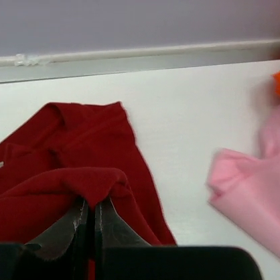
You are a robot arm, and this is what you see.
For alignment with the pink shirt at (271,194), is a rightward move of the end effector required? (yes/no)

Yes

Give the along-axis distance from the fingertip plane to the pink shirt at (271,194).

About 2.0 inches

